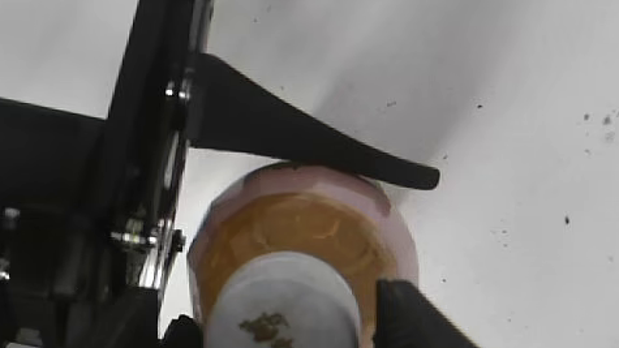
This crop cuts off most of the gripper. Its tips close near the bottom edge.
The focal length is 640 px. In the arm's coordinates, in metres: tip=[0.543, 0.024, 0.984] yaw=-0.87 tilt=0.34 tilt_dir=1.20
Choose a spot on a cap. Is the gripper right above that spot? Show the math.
Cap: at (283, 343)
Going straight down, the gripper lands at: (268, 331)
Error right in the image ≈ 0.005 m
Error up in the image ≈ 0.004 m
Image right, in the arm's axes = (cos(yaw), sin(yaw)) = (cos(-0.87), sin(-0.87)) = (0.645, -0.764)
Image up, in the arm's axes = (-sin(yaw), cos(yaw)) = (0.764, 0.645)
Move = error right · image right + error up · image up = 0.005 · (0.645, -0.764) + 0.004 · (0.764, 0.645) = (0.006, -0.001) m
Target = tip + move = (0.543, 0.024) + (0.006, -0.001) = (0.549, 0.023) m
Length of the move = √(0.006² + (-0.001)²) = 0.006 m
Lined up (within 0.02 m)? 0.006 < 0.02, so yes
